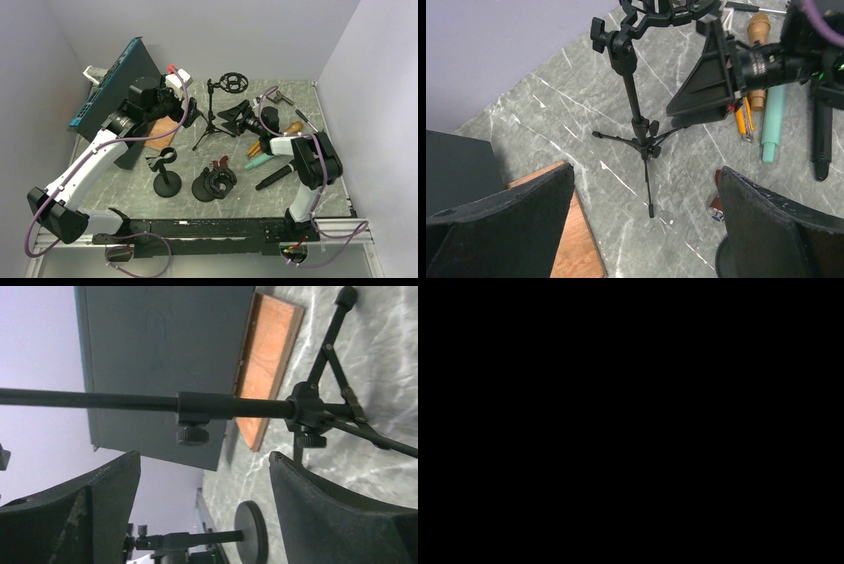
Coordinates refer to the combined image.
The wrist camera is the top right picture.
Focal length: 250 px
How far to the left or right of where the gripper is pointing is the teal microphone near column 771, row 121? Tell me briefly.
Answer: 22 cm right, more or less.
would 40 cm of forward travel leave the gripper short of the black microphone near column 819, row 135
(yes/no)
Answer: no
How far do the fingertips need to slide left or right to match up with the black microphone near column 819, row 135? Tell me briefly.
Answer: Something like 31 cm right.
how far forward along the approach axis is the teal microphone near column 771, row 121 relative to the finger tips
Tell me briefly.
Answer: 25 cm ahead.
